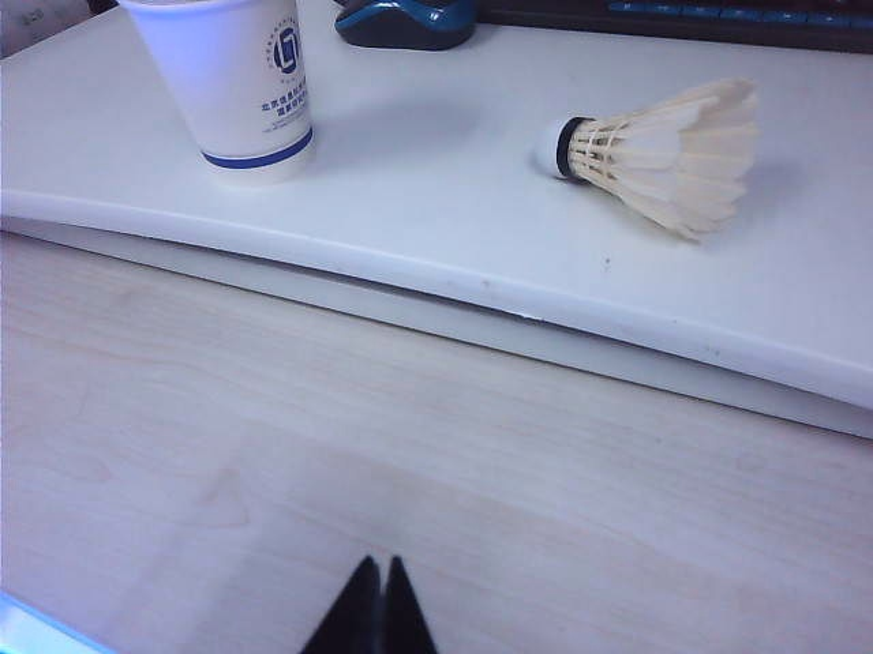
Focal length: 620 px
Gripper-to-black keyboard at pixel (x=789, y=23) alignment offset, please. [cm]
19.9 centimeters right, then 4.3 centimeters up.
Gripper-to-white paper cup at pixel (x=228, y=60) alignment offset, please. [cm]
8.3 centimeters left, then 4.1 centimeters up.
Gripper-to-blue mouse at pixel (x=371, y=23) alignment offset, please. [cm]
4.7 centimeters left, then 3.7 centimeters up.
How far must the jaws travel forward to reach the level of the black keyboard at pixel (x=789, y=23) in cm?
33.4 centimeters.
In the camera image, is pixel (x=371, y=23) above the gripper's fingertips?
Yes.
